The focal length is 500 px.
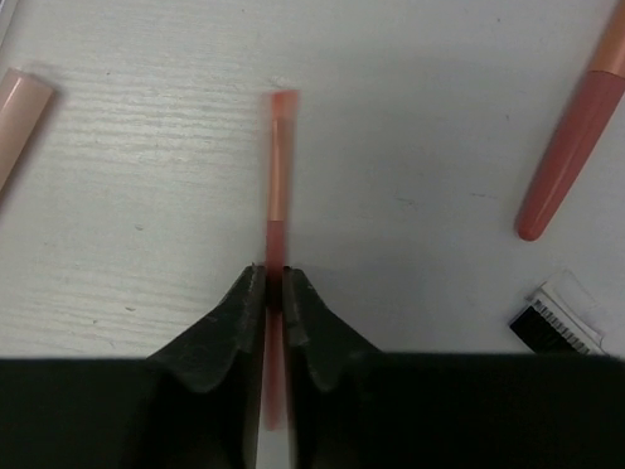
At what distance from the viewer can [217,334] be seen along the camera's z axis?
0.091 m

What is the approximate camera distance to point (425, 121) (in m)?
0.146

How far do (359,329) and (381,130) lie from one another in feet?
0.198

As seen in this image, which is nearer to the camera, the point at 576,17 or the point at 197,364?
the point at 197,364

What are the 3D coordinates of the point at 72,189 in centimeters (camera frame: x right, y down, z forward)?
(-7.2, -1.3, 14.3)

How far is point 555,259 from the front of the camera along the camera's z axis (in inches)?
6.09

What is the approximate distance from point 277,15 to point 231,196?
5.4cm

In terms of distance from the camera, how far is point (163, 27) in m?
0.137

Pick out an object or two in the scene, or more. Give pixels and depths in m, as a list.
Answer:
- thin pink pencil (276, 172): 0.146 m
- table (402, 8): 0.140 m

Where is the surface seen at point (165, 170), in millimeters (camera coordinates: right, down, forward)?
(-44, -19, 144)

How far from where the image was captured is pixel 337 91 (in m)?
0.143

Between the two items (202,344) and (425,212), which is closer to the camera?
(202,344)

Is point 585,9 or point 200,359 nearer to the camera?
point 200,359

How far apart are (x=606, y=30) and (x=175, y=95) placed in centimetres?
12.4

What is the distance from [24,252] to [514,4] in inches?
6.39

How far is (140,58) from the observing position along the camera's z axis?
0.454ft

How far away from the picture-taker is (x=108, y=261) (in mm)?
148

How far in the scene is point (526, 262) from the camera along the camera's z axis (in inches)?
6.08
